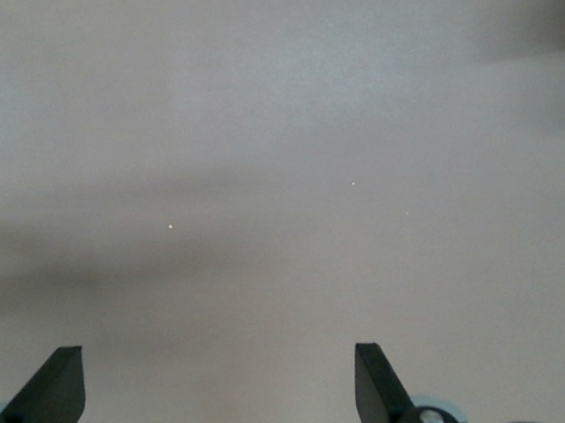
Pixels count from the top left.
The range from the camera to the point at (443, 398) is 679 millimeters.
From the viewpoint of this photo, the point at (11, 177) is 586 millimeters away.
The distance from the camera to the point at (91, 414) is 661 millimeters.
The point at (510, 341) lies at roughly 665 millimeters from the camera.
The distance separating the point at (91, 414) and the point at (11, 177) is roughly 355 millimeters.
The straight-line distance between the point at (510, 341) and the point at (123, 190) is 565 millimeters.
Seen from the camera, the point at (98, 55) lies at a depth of 559 millimeters.
